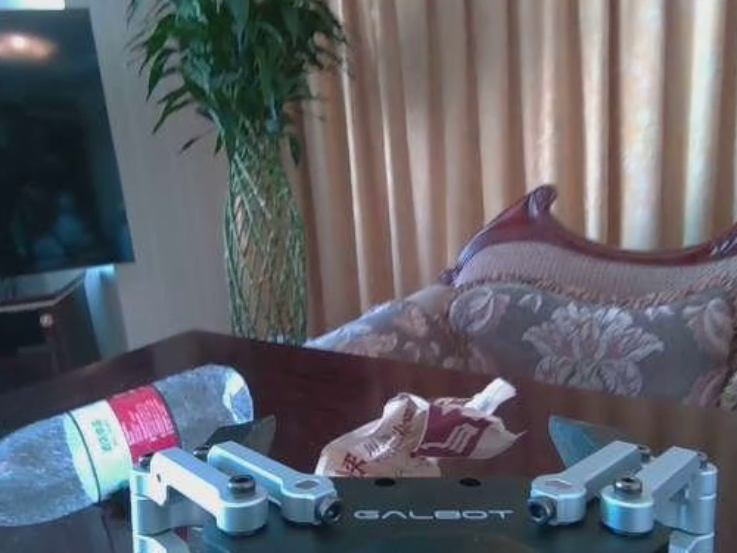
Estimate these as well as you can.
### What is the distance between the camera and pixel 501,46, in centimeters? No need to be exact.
218 cm

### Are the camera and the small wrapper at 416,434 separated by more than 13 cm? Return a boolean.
true

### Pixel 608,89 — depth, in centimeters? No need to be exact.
199 cm

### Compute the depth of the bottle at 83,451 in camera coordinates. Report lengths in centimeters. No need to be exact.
37 cm

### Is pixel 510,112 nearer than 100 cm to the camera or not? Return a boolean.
false

